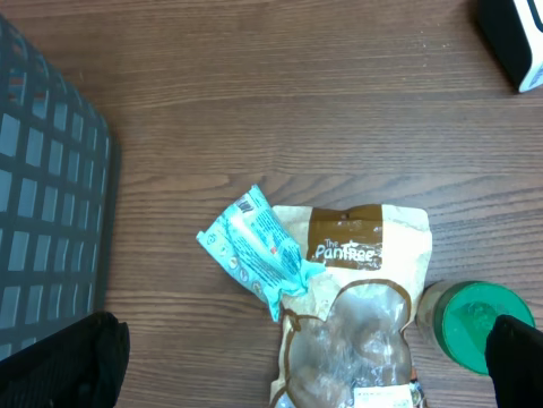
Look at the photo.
[request] Pretend the robot grabs the teal packet and brings it to the snack pouch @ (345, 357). Does the gripper carry it left or right in the frame?
[reply] right
[request] For the teal packet to reach the snack pouch, which vertical direction in the image does it need to move?
[reply] down
